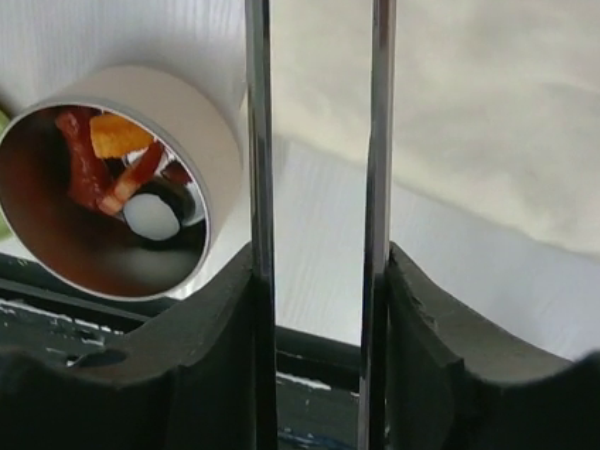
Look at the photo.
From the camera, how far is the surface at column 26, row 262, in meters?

Somewhere near 0.422 meters.

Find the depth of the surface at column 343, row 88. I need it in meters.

The depth is 0.272 meters.

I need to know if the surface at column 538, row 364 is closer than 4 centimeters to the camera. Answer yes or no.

No.

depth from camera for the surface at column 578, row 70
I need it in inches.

Roughly 9.5 inches.

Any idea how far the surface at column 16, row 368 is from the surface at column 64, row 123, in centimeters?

~29.7 centimeters

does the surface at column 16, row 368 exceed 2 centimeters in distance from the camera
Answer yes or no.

Yes.

